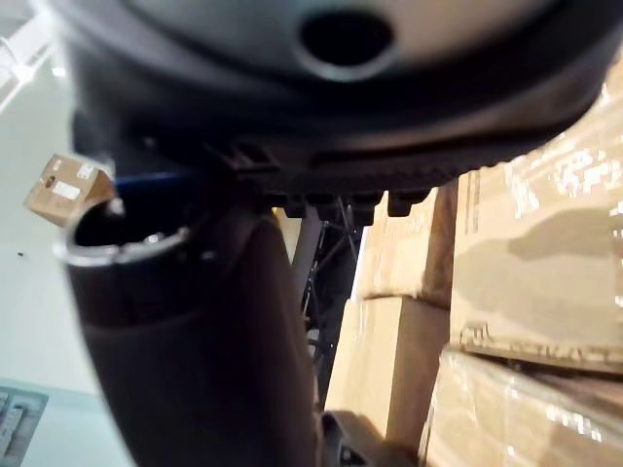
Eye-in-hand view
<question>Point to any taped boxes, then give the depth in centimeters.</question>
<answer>526,262, 16.3 cm</answer>
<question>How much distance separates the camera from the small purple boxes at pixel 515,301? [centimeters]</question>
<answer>I can't find the small purple boxes in this picture.</answer>
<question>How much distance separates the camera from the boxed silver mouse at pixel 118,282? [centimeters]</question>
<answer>This photo doesn't show any boxed silver mouse.</answer>
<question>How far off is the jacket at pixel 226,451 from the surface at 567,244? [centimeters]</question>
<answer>I don't see the jacket anywhere in the frame.</answer>
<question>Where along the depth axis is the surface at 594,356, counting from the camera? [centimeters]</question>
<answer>12.4 cm or so.</answer>
